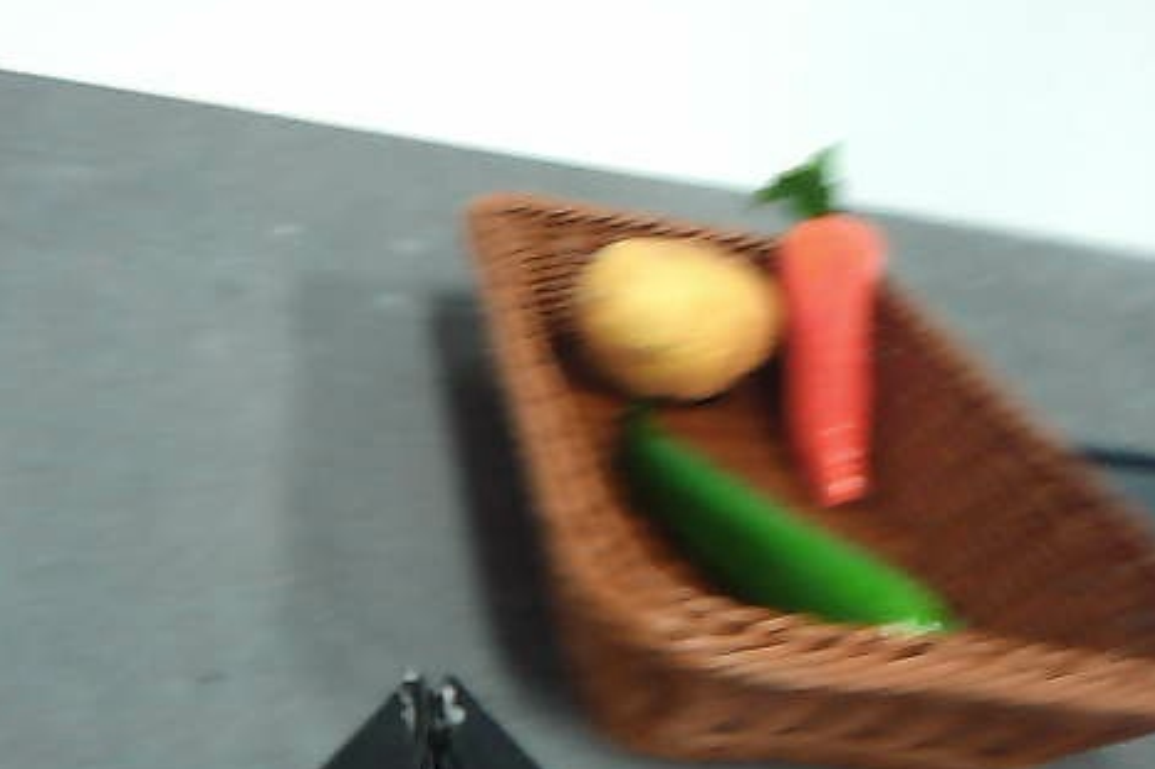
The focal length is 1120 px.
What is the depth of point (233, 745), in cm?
27.7
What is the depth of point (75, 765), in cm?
26.2
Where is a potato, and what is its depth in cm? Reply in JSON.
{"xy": [678, 315], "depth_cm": 41.8}
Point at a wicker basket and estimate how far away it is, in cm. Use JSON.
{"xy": [785, 686], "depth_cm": 25.5}
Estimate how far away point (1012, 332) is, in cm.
64.9
